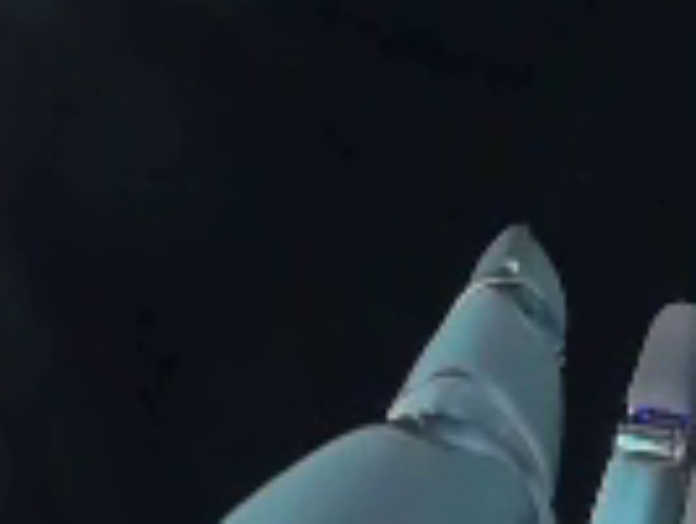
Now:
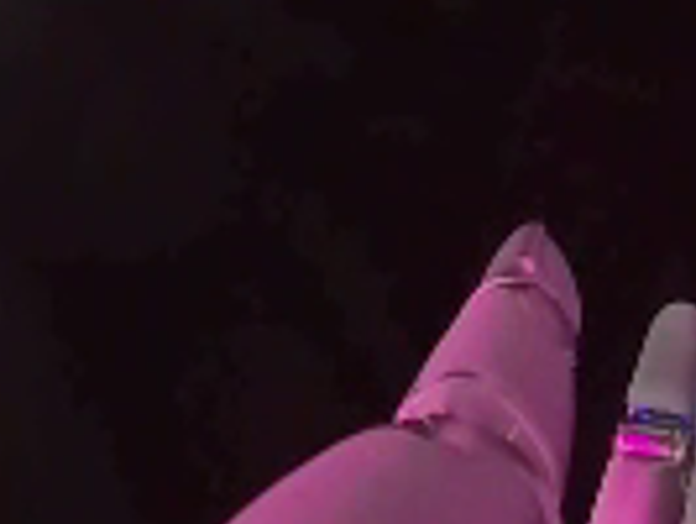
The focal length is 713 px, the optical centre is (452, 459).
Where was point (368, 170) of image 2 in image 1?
[412, 205]
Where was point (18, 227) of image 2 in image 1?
[62, 251]
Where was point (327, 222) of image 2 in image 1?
[370, 256]
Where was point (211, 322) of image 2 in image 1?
[255, 352]
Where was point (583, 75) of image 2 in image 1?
[627, 114]
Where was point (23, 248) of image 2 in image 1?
[67, 272]
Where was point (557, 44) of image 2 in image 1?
[601, 82]
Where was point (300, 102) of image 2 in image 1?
[345, 135]
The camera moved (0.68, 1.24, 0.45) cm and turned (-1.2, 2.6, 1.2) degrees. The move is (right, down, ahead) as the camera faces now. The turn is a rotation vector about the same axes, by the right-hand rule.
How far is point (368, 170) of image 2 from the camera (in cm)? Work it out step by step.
Match in image 1: (412, 205)
Lens distortion: too large to triangulate
Depth ≈ 63.6 cm
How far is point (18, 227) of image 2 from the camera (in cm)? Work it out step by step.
Match in image 1: (62, 251)
Lens distortion: too large to triangulate
Depth ≈ 67.1 cm
